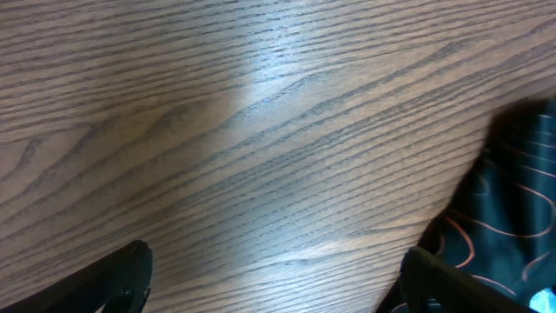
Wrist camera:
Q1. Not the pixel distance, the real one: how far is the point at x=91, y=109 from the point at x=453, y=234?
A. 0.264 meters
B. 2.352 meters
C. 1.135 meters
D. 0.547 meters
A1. A.

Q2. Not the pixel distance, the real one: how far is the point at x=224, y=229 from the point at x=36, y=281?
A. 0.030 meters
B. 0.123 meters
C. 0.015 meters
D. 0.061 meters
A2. B.

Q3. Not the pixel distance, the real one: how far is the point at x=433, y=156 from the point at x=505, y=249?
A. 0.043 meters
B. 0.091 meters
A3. B.

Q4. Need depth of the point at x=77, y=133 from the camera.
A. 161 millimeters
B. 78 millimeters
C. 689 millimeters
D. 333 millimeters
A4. A.

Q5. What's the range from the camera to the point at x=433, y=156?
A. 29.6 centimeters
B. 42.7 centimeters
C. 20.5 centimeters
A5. C.

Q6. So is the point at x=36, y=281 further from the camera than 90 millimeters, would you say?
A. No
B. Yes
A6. B.

